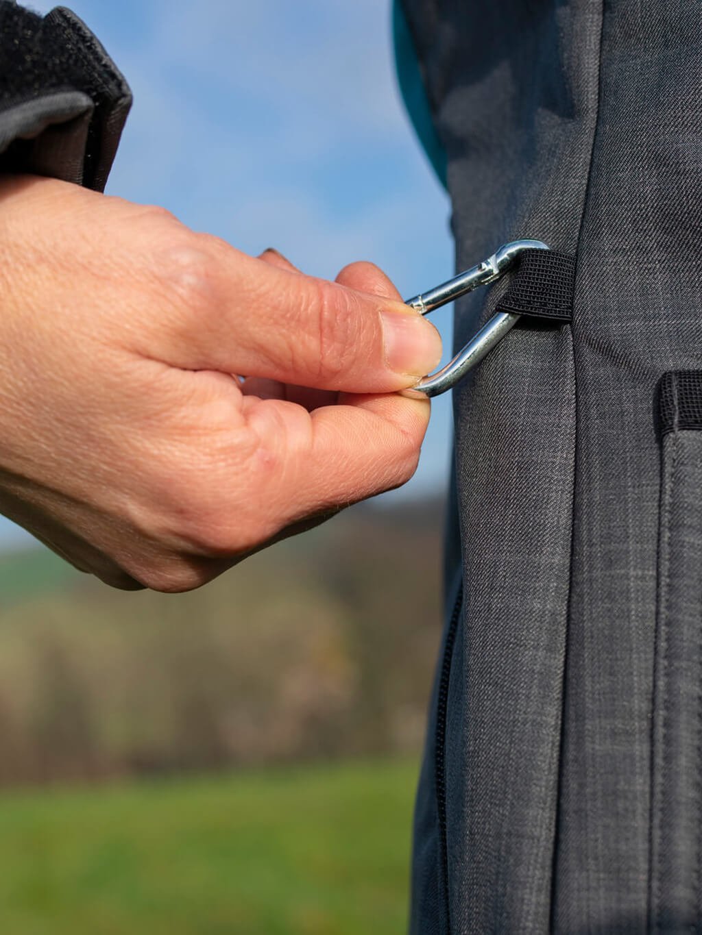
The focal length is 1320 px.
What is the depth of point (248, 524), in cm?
24.9
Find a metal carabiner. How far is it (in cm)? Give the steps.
Location: (488, 330)
Opposite edges: (430, 396), (514, 240)
Apparent size = sqrt((514 - 430)^2 + (396 - 240)^2) = 177 px
Real size: about 3.7 cm
Depth = focal length * real size / apparent size = 1320 * 3.7 / 177 = 27.6 cm
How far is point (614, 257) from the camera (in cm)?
26.5
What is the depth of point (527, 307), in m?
0.271
